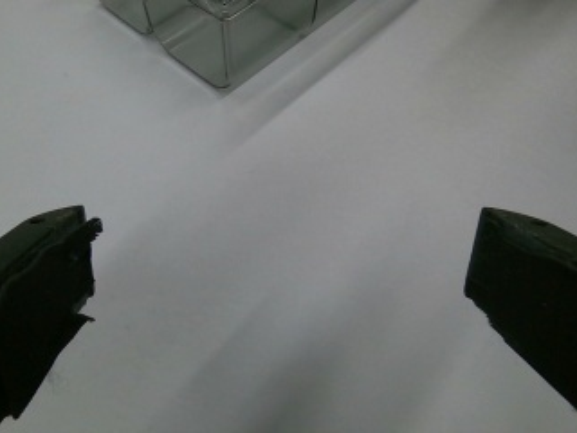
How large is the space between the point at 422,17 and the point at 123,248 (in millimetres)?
205

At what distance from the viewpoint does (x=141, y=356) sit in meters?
0.137

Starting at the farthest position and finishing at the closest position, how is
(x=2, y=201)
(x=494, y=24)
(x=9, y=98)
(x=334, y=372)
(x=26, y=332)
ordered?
(x=494, y=24)
(x=9, y=98)
(x=2, y=201)
(x=334, y=372)
(x=26, y=332)

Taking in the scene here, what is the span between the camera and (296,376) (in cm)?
13.8

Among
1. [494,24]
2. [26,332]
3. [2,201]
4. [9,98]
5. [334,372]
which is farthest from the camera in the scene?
[494,24]

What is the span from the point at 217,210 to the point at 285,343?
0.202 feet

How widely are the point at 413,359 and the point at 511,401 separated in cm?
3.3

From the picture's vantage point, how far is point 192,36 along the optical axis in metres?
0.179

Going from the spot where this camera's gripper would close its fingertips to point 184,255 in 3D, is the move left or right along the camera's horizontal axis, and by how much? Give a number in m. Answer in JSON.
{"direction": "left", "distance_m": 0.041}

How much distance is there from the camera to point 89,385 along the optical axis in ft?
0.430

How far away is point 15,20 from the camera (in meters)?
0.214

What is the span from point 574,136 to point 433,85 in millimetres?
67

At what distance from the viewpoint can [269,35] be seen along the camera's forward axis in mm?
186

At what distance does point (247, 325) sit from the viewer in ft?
0.475

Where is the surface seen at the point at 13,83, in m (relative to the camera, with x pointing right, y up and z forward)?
(-0.145, 0.070, 0.192)

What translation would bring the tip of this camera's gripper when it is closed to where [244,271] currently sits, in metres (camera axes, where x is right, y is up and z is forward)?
(-0.016, -0.014, 0.040)

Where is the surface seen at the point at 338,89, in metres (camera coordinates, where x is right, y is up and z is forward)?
(0.024, 0.064, 0.201)

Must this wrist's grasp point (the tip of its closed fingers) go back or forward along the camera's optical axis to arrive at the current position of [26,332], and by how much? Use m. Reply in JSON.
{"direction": "back", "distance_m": 0.050}

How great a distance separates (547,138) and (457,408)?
5.20 inches

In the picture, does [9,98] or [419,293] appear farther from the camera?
[9,98]

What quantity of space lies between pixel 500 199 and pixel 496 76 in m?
0.075

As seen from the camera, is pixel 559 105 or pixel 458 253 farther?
pixel 559 105

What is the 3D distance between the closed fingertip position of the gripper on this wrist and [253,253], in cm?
4.6

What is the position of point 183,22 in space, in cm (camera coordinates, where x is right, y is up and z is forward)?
(-5.0, 9.2, 18.2)

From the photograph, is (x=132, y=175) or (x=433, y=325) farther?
(x=132, y=175)

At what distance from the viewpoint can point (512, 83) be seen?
8.22 inches

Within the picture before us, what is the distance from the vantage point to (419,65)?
212 mm
